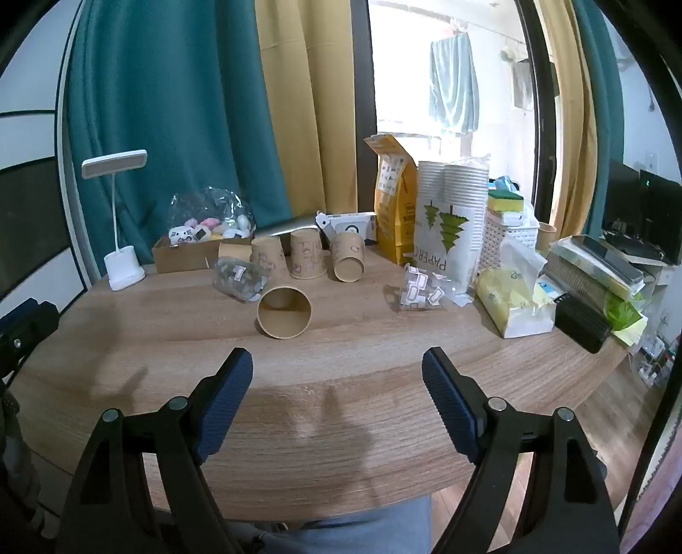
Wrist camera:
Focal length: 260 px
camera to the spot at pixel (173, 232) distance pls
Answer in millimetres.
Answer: 501
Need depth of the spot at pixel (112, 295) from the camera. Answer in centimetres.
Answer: 44.9
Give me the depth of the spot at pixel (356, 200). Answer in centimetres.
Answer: 63.3
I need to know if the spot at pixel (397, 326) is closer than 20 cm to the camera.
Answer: nope
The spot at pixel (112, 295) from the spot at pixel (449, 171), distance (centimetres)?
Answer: 73.2
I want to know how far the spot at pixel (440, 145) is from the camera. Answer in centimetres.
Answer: 150.3
